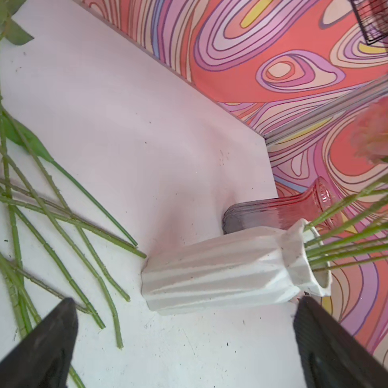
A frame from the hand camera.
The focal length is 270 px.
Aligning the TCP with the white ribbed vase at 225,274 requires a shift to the right.
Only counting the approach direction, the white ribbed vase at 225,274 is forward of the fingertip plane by 6.0 inches.
